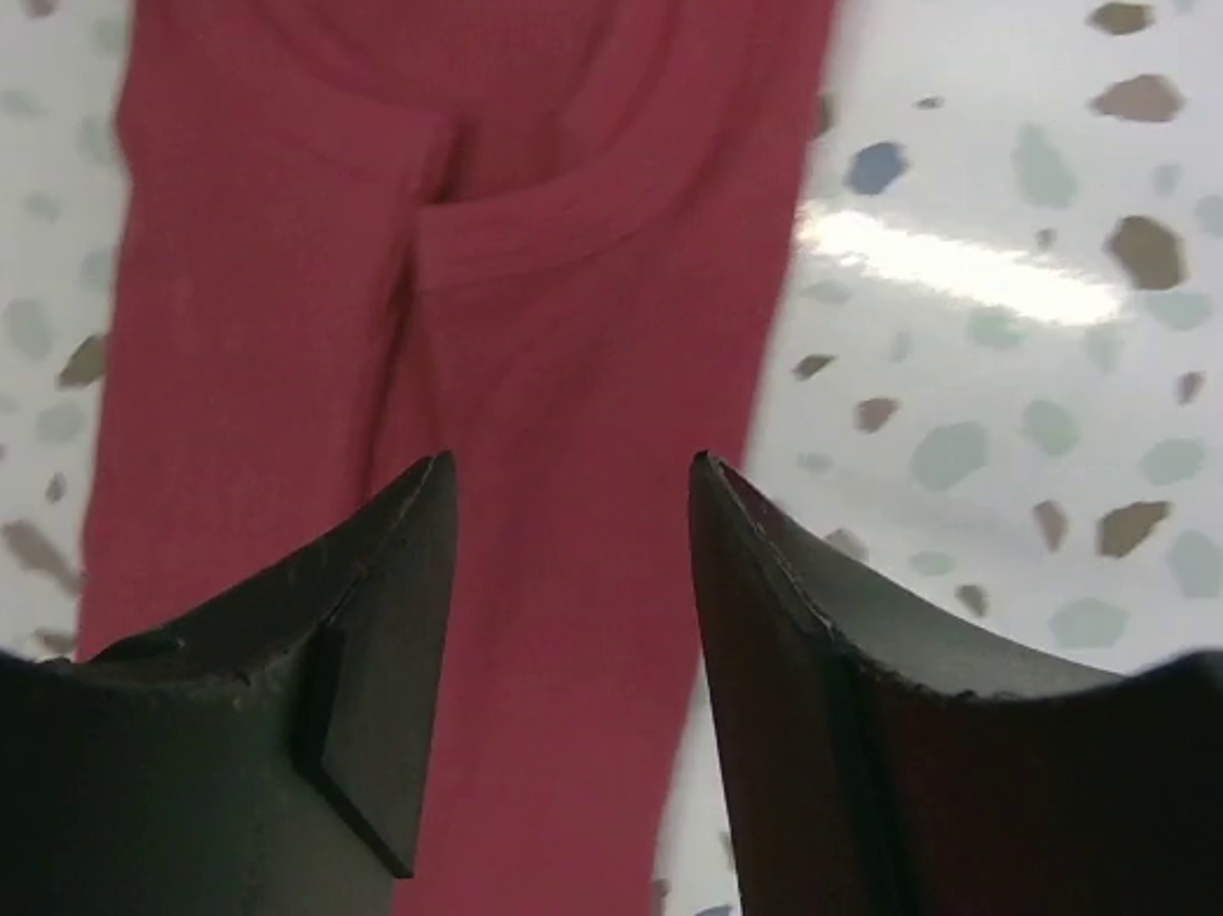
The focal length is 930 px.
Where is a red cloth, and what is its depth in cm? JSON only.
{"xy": [469, 106], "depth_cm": 24.1}
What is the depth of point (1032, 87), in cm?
22.9
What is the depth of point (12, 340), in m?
0.26
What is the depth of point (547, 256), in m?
0.23
